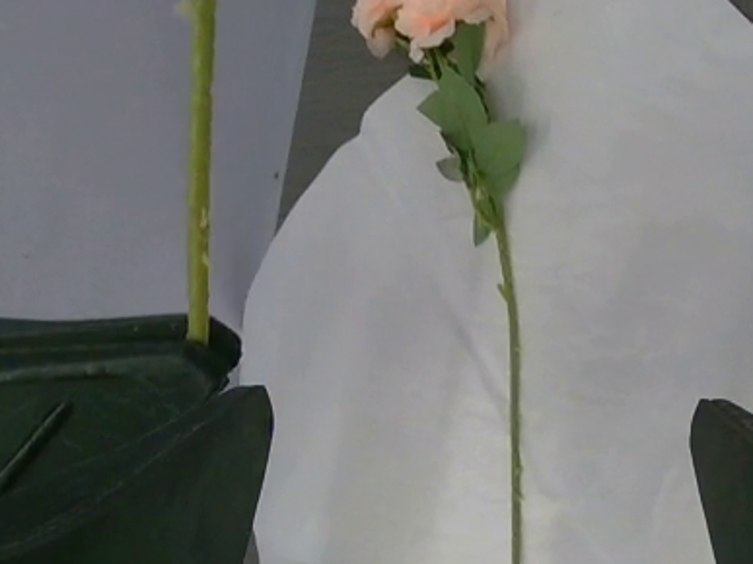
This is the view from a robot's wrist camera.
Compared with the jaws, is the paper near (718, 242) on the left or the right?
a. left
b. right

b.

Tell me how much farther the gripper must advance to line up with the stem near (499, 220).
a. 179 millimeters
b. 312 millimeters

b.

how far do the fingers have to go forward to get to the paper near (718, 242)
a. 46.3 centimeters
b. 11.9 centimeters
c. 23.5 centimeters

c.

